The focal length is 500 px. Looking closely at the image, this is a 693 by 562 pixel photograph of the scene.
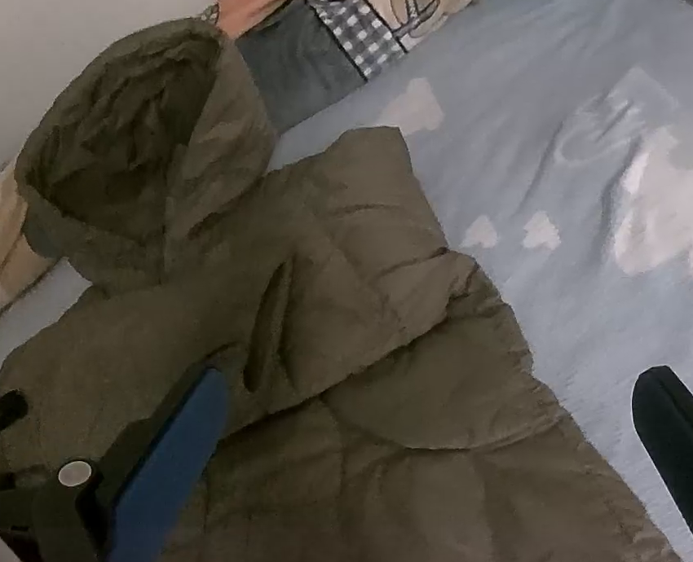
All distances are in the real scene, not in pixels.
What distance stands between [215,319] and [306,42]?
35.0cm

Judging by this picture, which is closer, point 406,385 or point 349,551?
point 349,551

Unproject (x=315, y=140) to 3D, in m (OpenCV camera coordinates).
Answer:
(-0.036, -0.149, 0.527)

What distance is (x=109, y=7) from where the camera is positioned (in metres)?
0.855

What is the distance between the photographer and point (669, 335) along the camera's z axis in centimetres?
22.6

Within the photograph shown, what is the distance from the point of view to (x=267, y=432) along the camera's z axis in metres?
0.285

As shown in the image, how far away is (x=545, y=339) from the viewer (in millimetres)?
269

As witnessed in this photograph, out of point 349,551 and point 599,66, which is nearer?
point 349,551

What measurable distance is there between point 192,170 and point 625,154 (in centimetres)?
37.4

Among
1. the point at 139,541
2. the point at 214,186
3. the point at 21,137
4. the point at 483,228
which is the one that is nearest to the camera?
the point at 139,541

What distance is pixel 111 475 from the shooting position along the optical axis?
2.94 inches

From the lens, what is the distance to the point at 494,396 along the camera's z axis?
0.758 feet

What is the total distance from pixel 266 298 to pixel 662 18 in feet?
1.492

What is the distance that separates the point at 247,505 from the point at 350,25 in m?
0.481

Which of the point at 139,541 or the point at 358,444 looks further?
the point at 358,444

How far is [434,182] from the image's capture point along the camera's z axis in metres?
0.397

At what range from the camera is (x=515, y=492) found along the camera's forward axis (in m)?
0.197

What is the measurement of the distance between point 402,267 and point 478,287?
0.154ft

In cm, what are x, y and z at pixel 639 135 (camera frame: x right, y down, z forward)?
(21.2, -10.3, 31.0)

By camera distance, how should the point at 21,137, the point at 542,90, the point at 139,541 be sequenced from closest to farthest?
1. the point at 139,541
2. the point at 542,90
3. the point at 21,137

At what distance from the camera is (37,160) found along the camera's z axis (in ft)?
1.363

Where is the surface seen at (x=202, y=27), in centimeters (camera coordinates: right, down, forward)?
(-13.0, -21.0, 37.8)

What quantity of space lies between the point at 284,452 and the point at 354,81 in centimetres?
42.2
